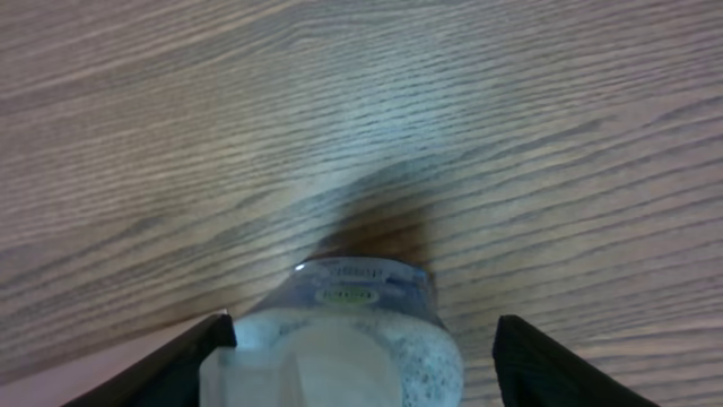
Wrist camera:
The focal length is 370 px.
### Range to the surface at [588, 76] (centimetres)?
That's 19.7 centimetres.

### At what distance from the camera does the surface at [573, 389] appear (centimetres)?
I'd say 6.1 centimetres.

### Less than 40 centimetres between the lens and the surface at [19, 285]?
Yep

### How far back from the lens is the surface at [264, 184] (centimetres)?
About 21.8 centimetres.

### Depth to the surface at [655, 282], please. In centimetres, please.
About 20.0 centimetres from the camera.

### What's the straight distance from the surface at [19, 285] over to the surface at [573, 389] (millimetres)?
313 millimetres

